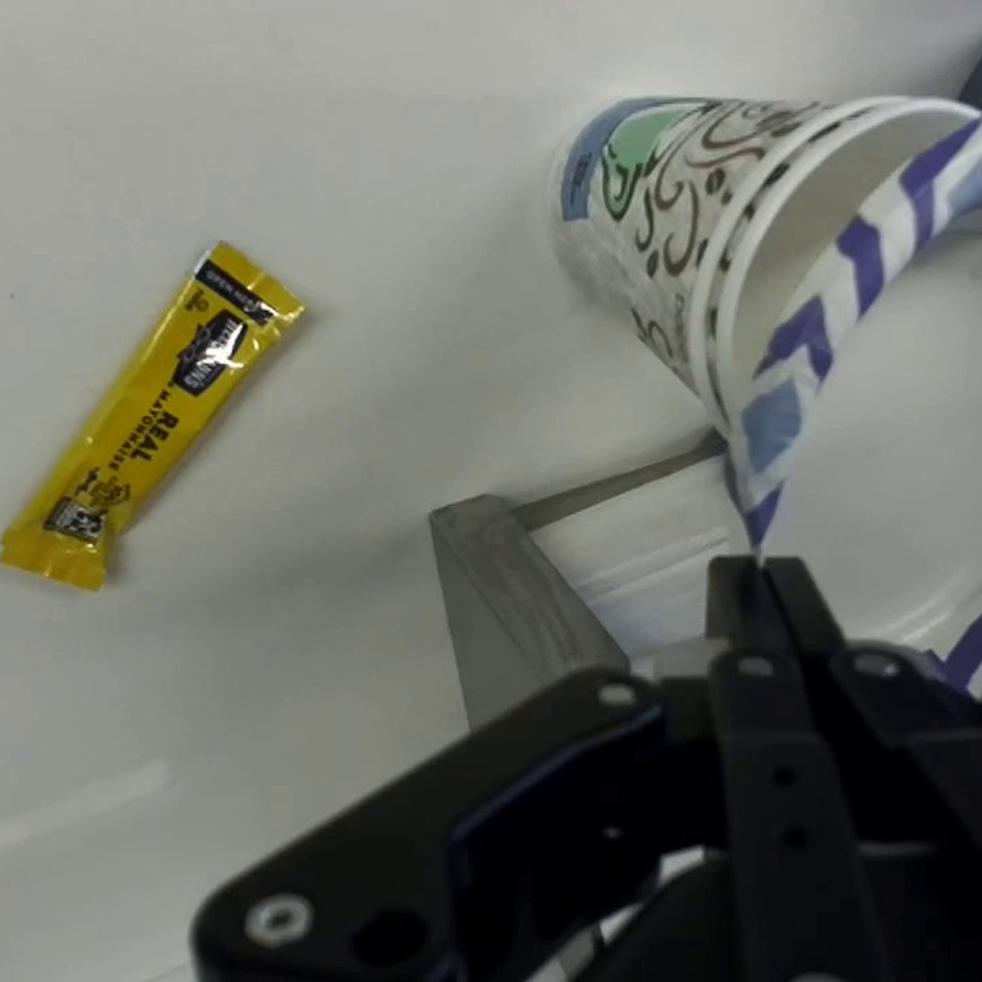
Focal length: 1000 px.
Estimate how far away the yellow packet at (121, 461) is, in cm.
29.1
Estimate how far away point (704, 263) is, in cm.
21.8
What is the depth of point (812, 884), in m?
0.082
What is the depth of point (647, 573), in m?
0.331
